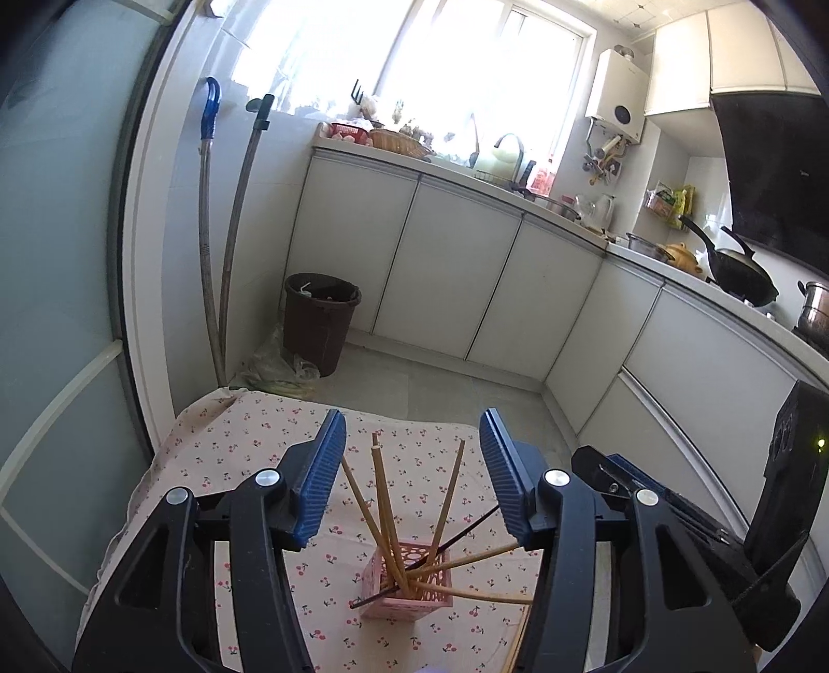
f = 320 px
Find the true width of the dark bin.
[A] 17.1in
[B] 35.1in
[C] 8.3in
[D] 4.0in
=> [C]
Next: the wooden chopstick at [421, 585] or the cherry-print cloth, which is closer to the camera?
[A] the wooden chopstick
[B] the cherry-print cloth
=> [A]
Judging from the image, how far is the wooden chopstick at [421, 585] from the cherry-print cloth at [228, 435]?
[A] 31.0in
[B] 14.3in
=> [B]
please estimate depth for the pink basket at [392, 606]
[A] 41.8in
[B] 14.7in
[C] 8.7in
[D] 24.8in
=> [C]
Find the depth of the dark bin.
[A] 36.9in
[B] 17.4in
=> [A]
